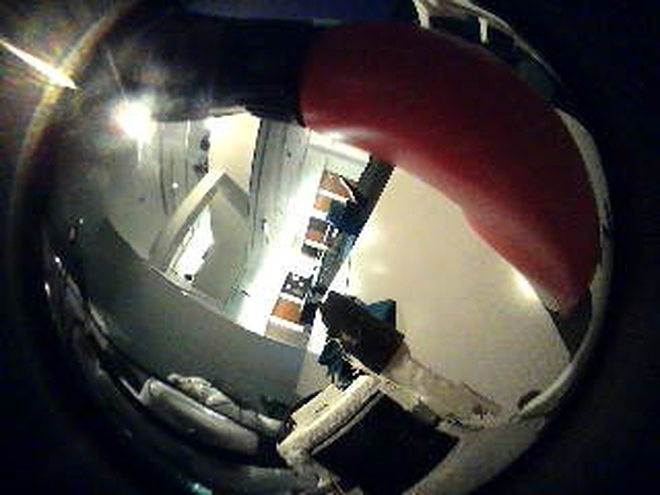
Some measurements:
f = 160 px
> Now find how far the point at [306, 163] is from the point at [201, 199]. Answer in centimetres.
428.8 centimetres
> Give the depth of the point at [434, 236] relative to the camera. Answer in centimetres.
Estimated at 27.4 centimetres.
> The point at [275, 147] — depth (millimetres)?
3957 millimetres, roughly.
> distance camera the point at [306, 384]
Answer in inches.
About 29.1 inches.
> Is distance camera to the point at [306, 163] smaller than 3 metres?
No
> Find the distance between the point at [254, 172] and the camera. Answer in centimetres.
Depth: 367.6 centimetres.
